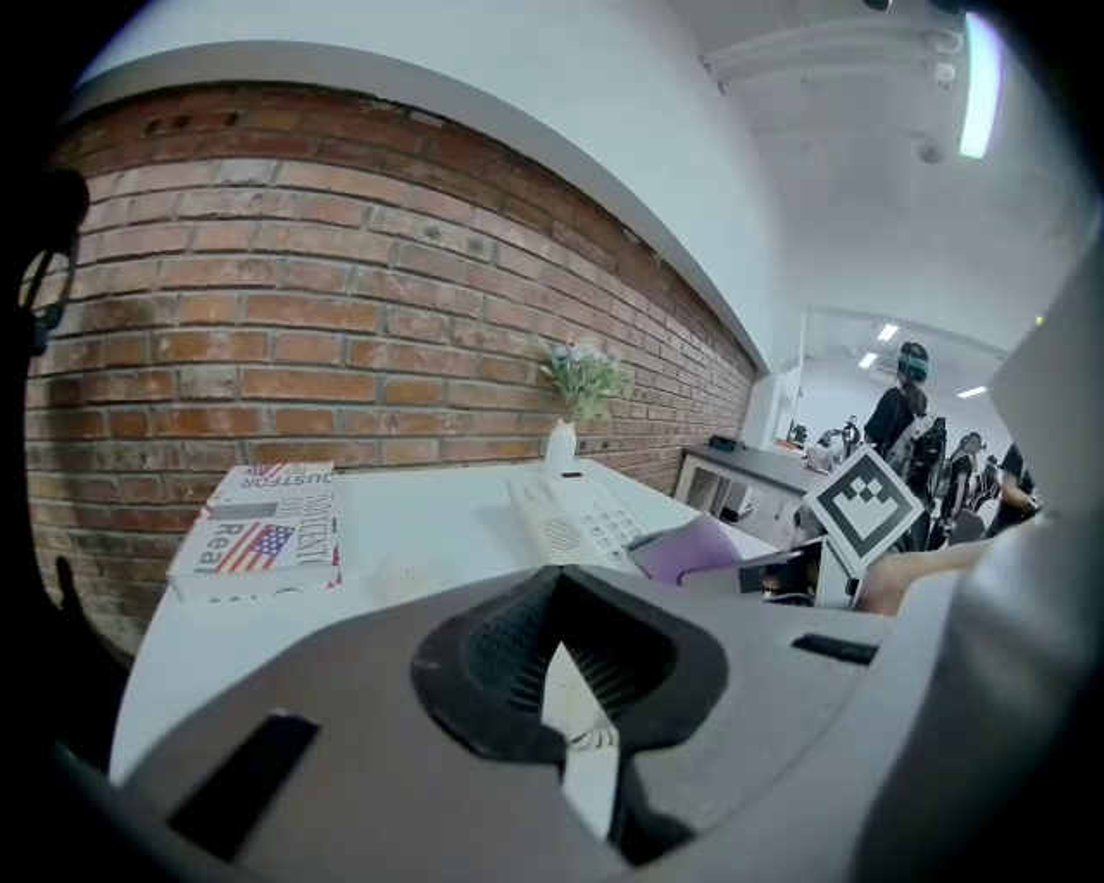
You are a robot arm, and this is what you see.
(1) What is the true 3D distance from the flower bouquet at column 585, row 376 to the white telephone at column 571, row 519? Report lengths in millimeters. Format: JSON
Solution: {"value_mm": 339}
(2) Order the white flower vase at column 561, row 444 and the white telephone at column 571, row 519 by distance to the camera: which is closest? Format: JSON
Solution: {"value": "white telephone"}
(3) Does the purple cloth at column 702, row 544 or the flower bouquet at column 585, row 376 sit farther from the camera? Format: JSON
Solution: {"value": "flower bouquet"}
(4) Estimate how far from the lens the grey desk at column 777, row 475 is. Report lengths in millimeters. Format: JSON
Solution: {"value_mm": 1018}
